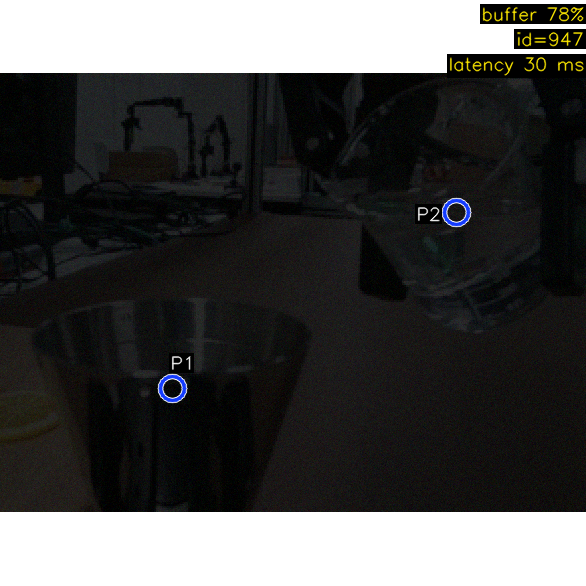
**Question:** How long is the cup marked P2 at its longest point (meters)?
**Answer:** 0.091

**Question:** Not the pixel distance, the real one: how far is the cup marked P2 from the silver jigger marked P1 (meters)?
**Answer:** 0.147

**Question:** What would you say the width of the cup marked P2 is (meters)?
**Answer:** 0.058

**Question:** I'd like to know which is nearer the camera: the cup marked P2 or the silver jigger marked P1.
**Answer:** silver jigger

